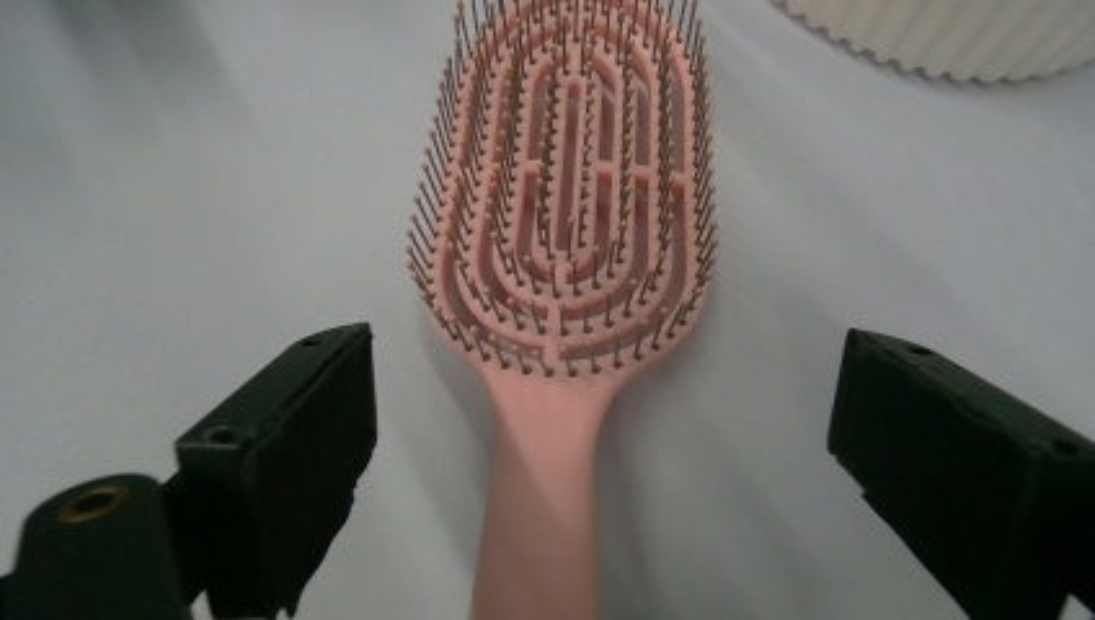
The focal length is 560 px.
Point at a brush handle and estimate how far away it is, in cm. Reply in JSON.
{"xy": [538, 546], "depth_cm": 10.2}
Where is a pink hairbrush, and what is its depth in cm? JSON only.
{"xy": [561, 251], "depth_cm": 13.3}
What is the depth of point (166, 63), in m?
0.19
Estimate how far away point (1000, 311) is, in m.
0.14
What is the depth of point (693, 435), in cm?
13.0
